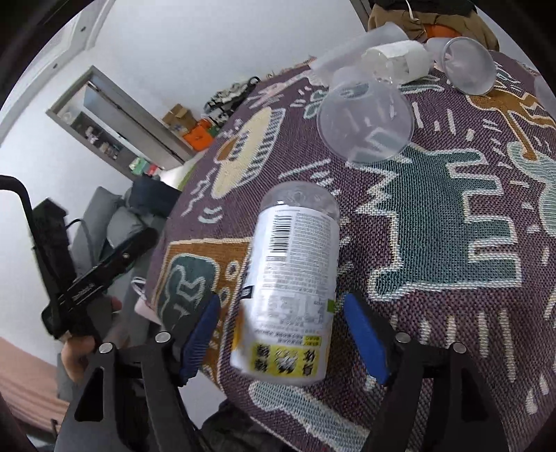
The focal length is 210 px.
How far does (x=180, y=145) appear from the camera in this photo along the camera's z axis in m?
2.376

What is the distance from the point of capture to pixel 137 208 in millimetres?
1321

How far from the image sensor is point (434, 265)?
0.121 metres

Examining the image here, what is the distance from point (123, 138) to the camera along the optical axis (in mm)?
2316

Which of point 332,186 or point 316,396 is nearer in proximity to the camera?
point 316,396

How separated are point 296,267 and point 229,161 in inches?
10.90

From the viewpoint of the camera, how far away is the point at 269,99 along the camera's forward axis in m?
0.384

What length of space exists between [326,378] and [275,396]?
0.046m

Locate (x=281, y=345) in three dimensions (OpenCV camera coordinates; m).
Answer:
(0.000, 0.053, 0.099)

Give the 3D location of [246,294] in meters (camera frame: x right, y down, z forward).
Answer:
(-0.020, 0.031, 0.117)

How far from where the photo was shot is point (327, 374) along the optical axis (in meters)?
0.128

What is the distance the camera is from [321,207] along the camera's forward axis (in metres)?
0.131

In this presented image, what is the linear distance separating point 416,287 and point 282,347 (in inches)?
3.81

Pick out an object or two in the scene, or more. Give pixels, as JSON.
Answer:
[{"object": "white paper cup", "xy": [395, 58]}]

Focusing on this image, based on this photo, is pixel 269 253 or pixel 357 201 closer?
pixel 269 253

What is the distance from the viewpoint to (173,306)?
0.807 feet

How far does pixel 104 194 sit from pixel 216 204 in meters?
2.014

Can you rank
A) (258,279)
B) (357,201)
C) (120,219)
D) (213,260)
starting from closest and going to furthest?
(258,279)
(357,201)
(213,260)
(120,219)
